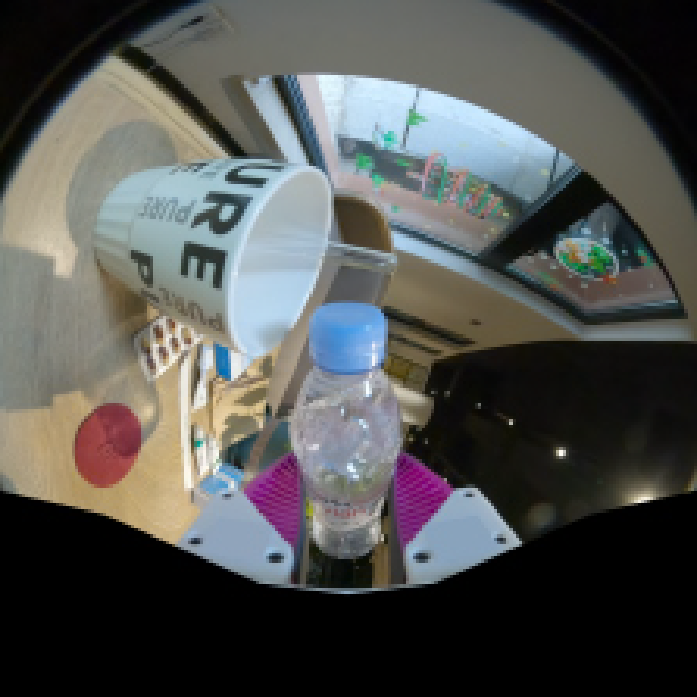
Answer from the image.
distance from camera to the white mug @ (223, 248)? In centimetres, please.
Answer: about 7.4 centimetres
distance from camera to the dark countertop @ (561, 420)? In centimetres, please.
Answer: about 179.9 centimetres
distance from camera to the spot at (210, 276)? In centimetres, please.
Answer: about 7.7 centimetres
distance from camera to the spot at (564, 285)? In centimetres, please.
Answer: about 122.6 centimetres
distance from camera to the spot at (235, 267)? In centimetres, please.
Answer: about 7.6 centimetres
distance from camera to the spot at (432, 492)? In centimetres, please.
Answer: about 10.0 centimetres
